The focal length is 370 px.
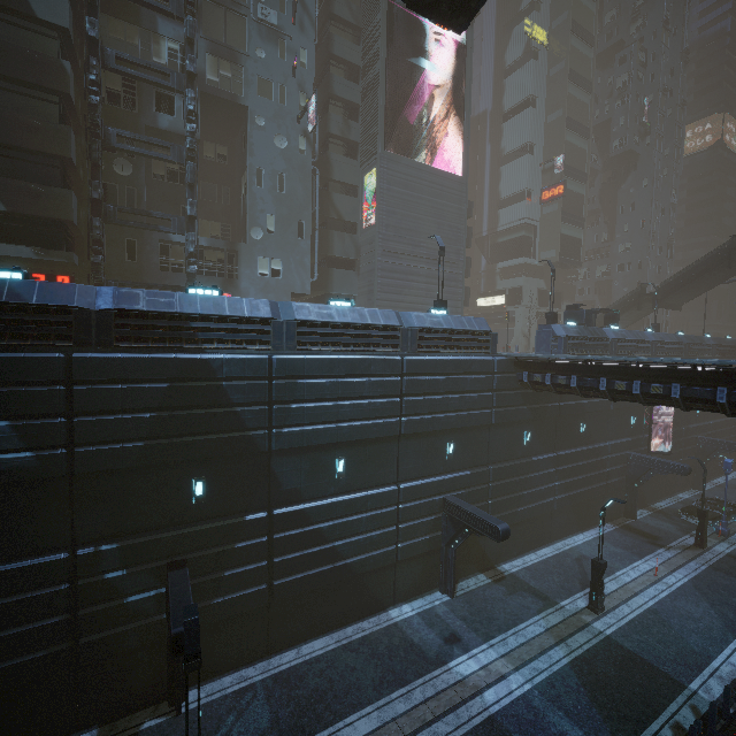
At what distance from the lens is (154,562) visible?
1227 cm

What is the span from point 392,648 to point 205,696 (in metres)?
7.08

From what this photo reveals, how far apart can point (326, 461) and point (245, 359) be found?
5403 millimetres

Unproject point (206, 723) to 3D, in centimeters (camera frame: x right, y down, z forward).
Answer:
(-524, 1155, 1195)

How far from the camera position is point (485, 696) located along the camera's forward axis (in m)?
13.1

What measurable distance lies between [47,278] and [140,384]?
1394cm

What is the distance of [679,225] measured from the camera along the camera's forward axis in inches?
2899

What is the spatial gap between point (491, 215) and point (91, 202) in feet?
163

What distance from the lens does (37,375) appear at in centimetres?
1044

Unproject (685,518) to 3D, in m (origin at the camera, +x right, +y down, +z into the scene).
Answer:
(23.45, 11.07, 27.14)

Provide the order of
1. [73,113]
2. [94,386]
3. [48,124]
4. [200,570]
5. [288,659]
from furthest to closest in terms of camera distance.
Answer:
[73,113]
[48,124]
[288,659]
[200,570]
[94,386]

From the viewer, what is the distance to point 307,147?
26.8m

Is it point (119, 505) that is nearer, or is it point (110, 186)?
point (119, 505)

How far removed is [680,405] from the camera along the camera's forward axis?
14344 mm

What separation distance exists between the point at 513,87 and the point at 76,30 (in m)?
51.6

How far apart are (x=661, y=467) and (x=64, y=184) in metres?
40.0

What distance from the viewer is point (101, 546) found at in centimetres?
1150

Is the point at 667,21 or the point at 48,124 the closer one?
the point at 48,124

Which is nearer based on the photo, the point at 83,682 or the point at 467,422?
the point at 83,682

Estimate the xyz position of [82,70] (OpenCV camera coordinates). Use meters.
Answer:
(-15.71, -16.35, 20.23)

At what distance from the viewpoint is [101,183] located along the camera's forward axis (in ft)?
63.2

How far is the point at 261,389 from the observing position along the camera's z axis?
1361 cm

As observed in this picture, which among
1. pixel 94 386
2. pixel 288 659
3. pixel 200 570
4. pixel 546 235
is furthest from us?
pixel 546 235
